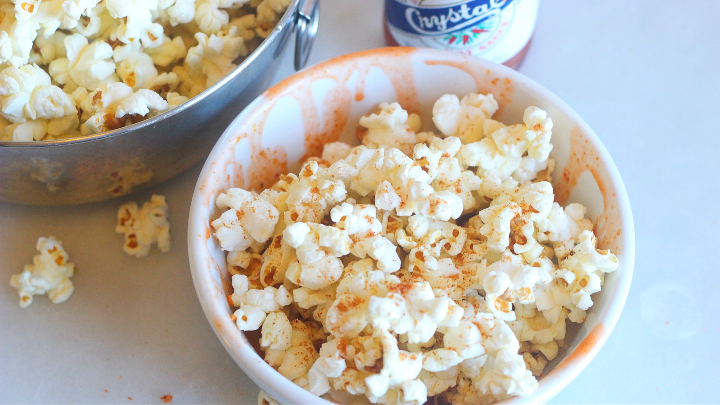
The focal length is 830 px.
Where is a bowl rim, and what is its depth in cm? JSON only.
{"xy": [299, 393], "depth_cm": 25.0}
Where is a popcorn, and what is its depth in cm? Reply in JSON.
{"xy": [45, 274], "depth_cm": 33.2}
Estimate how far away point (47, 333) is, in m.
0.328
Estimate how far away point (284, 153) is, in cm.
32.8
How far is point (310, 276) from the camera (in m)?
0.275
